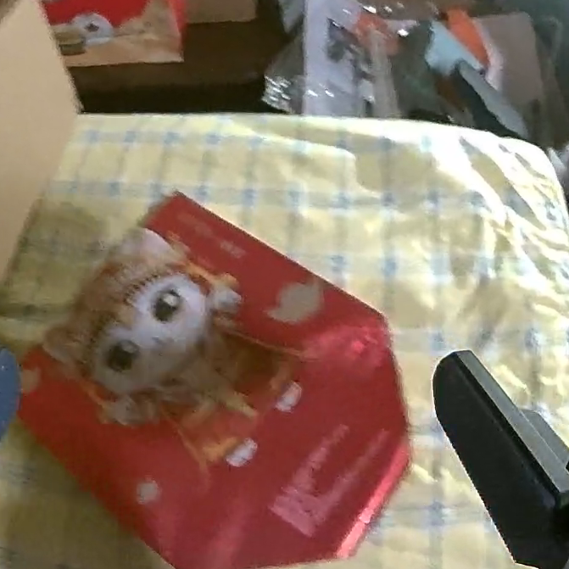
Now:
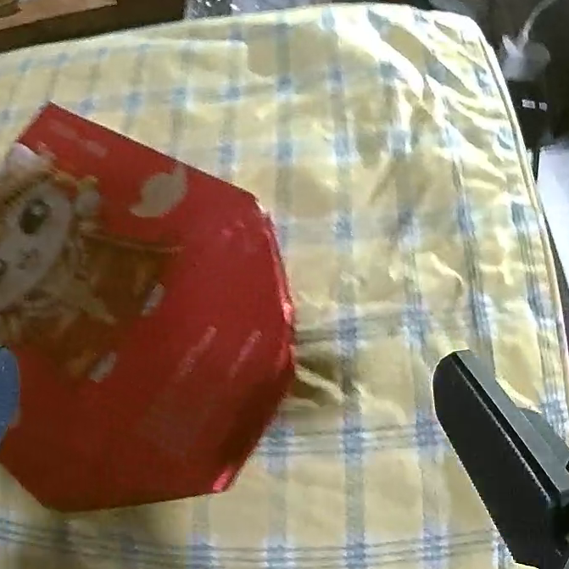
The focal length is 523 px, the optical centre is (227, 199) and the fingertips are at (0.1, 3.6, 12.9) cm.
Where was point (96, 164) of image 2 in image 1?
[231, 263]
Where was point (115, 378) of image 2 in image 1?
[253, 463]
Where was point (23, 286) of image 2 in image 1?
[157, 371]
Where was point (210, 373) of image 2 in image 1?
[339, 464]
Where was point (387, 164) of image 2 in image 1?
[473, 286]
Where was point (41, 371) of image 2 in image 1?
[177, 451]
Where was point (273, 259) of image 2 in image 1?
[396, 372]
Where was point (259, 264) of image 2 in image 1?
[384, 375]
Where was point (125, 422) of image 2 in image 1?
[260, 501]
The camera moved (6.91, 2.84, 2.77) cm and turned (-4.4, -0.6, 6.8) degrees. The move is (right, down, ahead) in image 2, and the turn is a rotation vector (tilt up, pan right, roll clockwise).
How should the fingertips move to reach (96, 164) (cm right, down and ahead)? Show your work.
Same point in image 1: (231, 263)
Lens distortion: small
With the camera's turn undone = (231, 263) rotated by (4.4, 0.6, -6.8) degrees = (242, 221)
Shift in x = 242 - 96 = 146 px
Pixels from centre = 242 - 227 = 15 px
Depth = (focal length * move right - pixels from centre * move ahead) / shift = (523 * 6.91 - 15 * 2.77) / 146 = (3613.93 - 41.55) / 146 = 3572.38 / 146 = 24.5 cm
Right of the camera: about -6.3 cm
Down from the camera: about -1.7 cm
Offset = (right, down, depth) - fingertips = (-6.3, -1.7, 24.5) - (0.1, 3.6, 12.9) = (-6.4, -5.3, 11.6) cm
Between the fingers? no
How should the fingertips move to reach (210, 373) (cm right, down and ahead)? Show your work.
Same point in image 1: (339, 464)
Lens distortion: too large to triangulate
Depth by eye: about 18.0 cm
Right of the camera: about -0.6 cm
Down from the camera: about 6.2 cm
Offset = (right, down, depth) - fingertips = (-0.6, 6.2, 18.0) - (0.1, 3.6, 12.9) = (-0.7, 2.6, 5.1) cm
Between the fingers? no
